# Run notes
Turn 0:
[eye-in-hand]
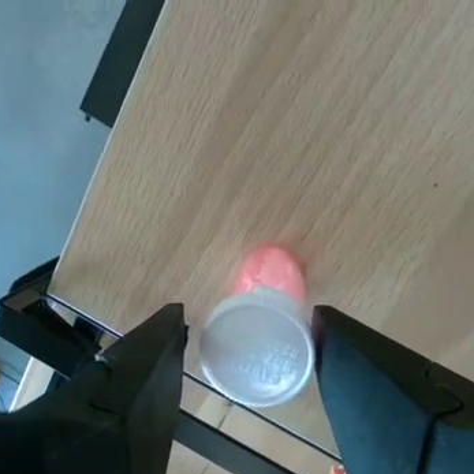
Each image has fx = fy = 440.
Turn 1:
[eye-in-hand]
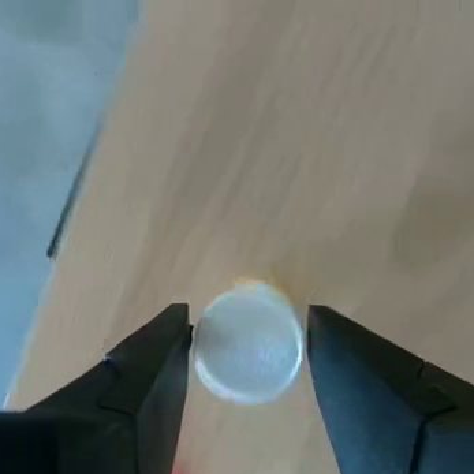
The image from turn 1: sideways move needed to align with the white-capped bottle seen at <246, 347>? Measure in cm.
left: 0.3 cm
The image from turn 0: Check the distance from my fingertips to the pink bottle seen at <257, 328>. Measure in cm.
0.7 cm
